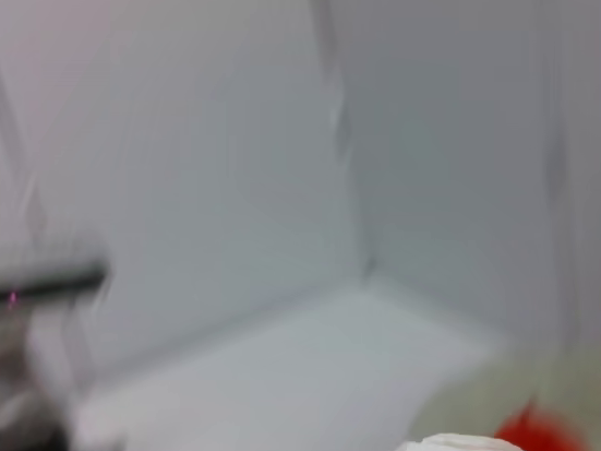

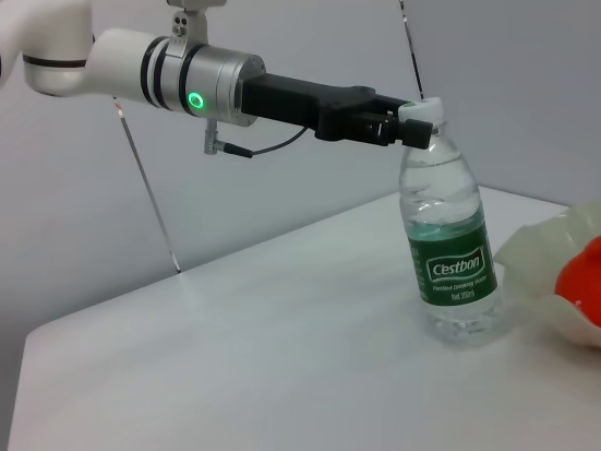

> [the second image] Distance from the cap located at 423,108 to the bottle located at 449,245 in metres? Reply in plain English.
The Euclidean distance from the bottle located at 449,245 to the cap located at 423,108 measures 0.100 meters.
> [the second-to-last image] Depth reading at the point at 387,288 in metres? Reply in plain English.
The distance between the camera and the point at 387,288 comes out to 0.926 meters.
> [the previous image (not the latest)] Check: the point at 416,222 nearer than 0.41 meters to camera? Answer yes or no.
No
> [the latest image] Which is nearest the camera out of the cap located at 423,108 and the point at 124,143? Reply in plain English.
From the camera's viewpoint, the closer of the cap located at 423,108 and the point at 124,143 is the cap located at 423,108.
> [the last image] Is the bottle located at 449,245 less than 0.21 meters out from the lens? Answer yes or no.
No
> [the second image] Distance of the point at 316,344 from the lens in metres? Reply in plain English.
The range from the camera to the point at 316,344 is 0.594 meters.
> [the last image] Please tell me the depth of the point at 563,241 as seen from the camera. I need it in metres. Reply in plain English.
The photo places the point at 563,241 at a depth of 0.554 meters.
